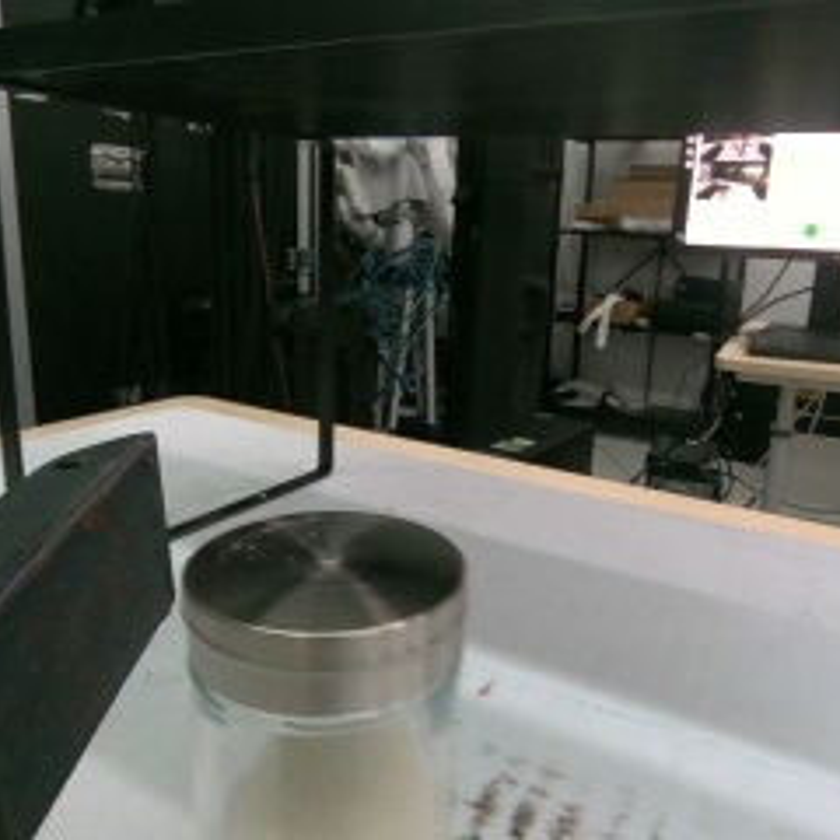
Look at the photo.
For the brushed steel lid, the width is 0.044 m.
